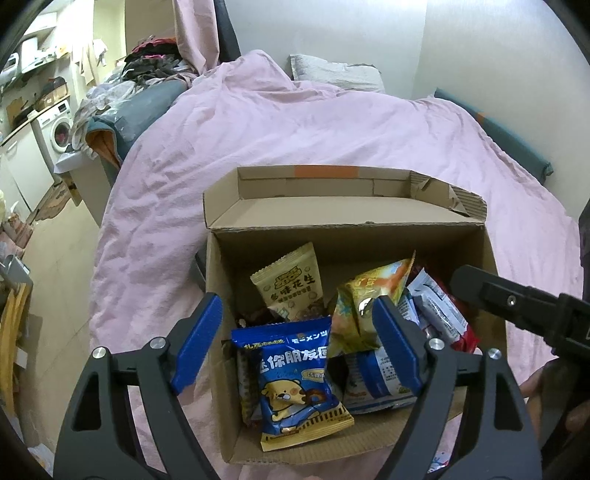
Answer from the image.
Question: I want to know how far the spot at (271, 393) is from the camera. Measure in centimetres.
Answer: That's 13.7 centimetres.

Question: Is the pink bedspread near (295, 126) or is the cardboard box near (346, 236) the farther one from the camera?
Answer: My answer is the pink bedspread.

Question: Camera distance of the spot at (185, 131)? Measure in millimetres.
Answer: Its depth is about 390 millimetres.

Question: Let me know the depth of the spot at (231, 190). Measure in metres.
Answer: It's 0.270 metres away.

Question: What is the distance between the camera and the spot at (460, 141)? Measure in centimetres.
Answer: Close to 69.0 centimetres.

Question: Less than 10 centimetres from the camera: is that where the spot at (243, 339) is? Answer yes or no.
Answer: No

